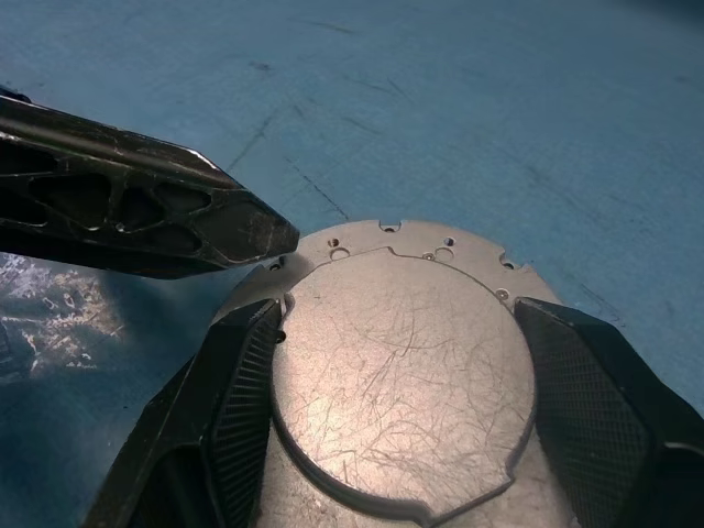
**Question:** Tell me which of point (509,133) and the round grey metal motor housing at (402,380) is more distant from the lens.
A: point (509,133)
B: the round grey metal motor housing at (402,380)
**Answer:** A

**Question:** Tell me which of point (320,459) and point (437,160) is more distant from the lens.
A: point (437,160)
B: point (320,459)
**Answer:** A

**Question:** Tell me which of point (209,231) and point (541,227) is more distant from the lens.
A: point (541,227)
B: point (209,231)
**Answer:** A

